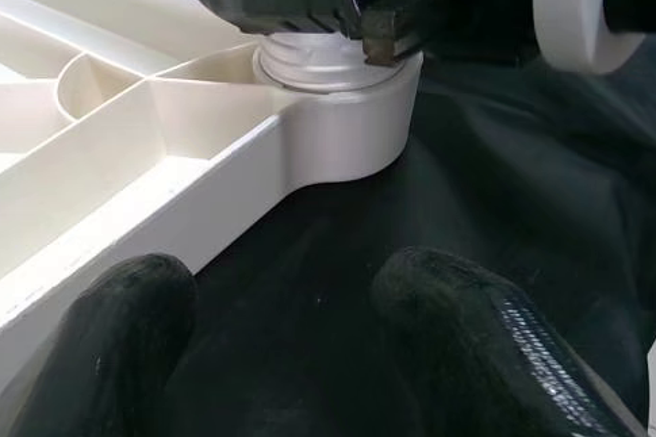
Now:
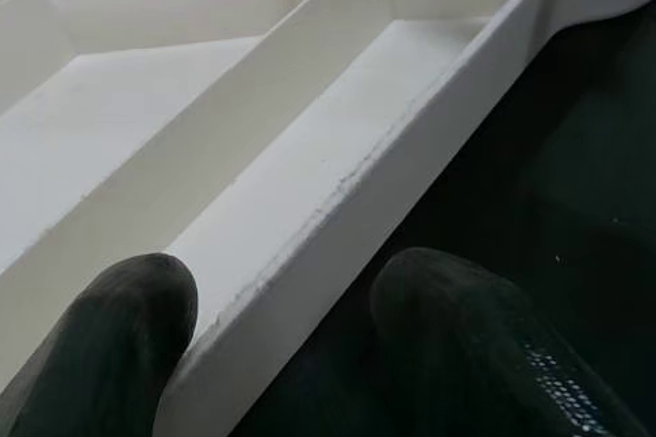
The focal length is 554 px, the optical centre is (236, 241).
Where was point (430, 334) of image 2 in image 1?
on the gripper
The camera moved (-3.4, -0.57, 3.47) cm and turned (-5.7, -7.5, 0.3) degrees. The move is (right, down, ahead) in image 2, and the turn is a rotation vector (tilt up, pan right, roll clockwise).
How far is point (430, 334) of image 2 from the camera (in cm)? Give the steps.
Match in image 1: it moves with the camera, so can't triangulate
Depth ~ 7.8 cm
